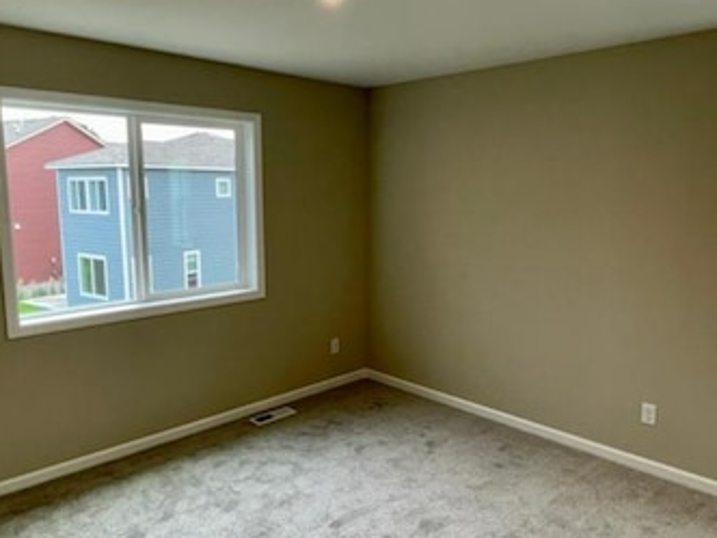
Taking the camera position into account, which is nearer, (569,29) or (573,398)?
(569,29)

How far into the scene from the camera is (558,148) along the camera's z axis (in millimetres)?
3860

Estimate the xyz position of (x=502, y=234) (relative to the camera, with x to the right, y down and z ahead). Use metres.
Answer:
(0.95, -0.22, 4.21)

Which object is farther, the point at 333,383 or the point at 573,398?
the point at 333,383

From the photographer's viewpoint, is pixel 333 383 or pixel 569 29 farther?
pixel 333 383

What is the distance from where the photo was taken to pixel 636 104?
3489 mm

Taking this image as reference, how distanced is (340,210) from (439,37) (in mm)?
1790

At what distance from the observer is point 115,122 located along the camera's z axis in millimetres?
3792

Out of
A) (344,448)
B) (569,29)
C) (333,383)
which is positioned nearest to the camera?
(569,29)

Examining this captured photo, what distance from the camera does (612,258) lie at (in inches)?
144

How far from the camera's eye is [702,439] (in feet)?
10.8

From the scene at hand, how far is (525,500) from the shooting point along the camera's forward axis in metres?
3.16

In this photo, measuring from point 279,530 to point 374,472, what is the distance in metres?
0.78

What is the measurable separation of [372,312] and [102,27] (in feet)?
9.35

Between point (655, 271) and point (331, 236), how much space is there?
92.8 inches

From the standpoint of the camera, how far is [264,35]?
3.42 m

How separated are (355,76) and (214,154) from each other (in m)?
1.12

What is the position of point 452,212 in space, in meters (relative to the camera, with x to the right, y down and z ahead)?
(0.67, -0.38, 4.51)

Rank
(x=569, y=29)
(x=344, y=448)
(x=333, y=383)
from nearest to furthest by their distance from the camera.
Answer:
(x=569, y=29)
(x=344, y=448)
(x=333, y=383)

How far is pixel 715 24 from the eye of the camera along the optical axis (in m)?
3.12

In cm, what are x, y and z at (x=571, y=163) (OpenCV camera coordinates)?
(126, -61, 380)

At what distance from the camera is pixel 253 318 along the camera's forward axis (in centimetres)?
446

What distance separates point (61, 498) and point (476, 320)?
9.13ft
